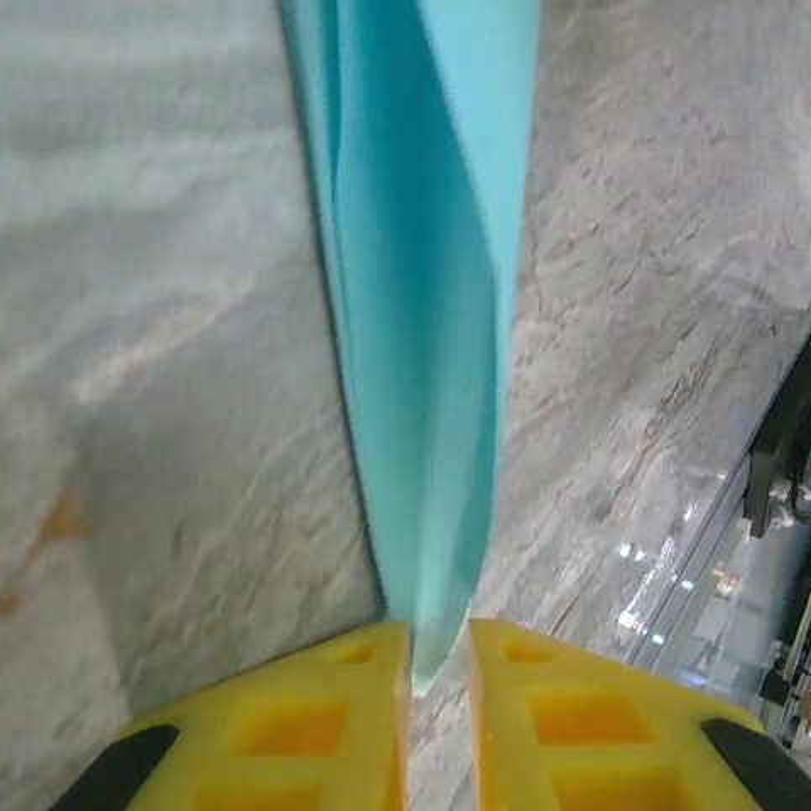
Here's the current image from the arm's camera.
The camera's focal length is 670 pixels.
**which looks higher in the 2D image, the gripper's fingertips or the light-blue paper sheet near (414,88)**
The light-blue paper sheet near (414,88) is higher in the 2D image.

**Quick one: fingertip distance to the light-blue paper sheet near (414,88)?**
Estimated at 72 millimeters.

